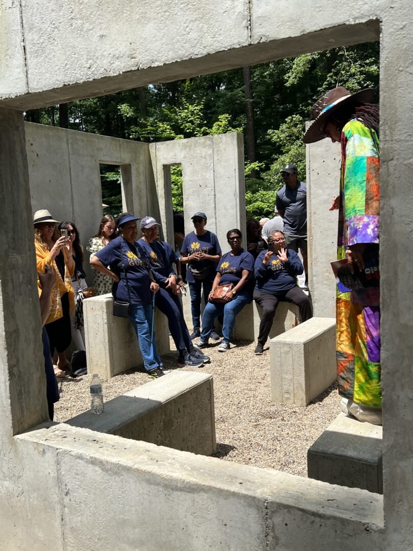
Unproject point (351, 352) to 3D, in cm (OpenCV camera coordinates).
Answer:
(79, 42, 293)

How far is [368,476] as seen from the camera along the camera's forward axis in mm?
2801

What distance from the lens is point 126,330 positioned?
7.10 meters

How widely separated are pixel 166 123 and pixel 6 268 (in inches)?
642

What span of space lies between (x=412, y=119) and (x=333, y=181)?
5427mm

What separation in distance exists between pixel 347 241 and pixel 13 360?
70.1 inches

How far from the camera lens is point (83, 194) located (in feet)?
29.6

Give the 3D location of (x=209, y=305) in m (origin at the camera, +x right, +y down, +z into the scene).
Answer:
(0.04, 0.45, 8.10)

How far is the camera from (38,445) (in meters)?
2.67

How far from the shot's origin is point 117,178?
61.3 feet

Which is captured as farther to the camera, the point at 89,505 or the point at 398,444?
the point at 89,505

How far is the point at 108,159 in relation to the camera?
9.77 meters

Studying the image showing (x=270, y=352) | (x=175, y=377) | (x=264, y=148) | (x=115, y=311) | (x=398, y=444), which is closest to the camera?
(x=398, y=444)

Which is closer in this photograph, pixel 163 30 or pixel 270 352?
pixel 163 30

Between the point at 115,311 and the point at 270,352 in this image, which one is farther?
the point at 115,311

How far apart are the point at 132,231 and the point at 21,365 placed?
4064 mm

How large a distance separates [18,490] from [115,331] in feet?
13.6

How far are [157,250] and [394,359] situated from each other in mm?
5886

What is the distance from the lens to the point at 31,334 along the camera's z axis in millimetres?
2881

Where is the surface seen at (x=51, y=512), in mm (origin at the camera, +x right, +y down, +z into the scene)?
(-768, 1171, 2656)

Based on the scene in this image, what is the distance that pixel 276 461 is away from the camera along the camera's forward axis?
14.0 feet

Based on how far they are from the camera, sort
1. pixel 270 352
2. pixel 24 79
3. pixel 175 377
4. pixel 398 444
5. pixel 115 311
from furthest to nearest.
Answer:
pixel 115 311 > pixel 270 352 > pixel 175 377 > pixel 24 79 > pixel 398 444

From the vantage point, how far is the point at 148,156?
35.6ft
